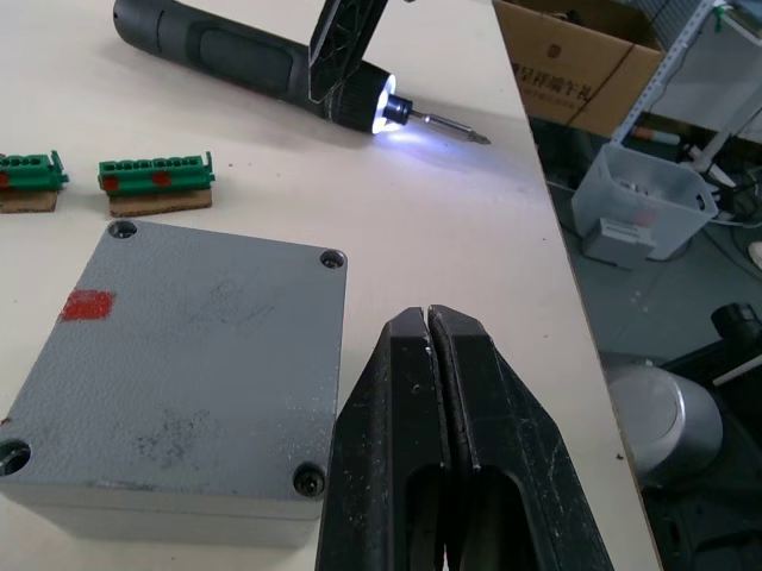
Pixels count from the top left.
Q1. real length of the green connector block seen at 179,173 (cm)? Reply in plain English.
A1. Roughly 4.8 cm at its longest.

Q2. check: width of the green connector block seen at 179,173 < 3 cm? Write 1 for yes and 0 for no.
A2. 1

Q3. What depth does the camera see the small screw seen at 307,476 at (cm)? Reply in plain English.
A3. The depth is 10.5 cm.

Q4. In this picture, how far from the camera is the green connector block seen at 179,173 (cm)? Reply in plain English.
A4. Somewhere near 21.6 cm.

